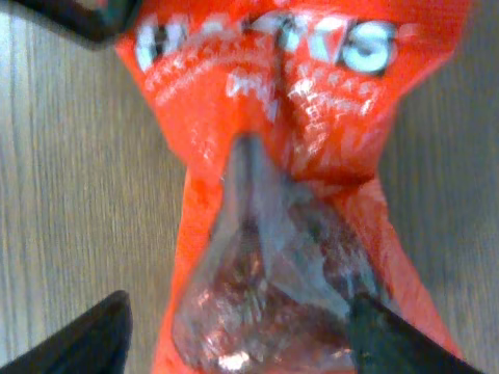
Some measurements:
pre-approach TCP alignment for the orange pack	right by 1 centimeter / up by 6 centimeters
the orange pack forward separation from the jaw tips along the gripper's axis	3 centimeters
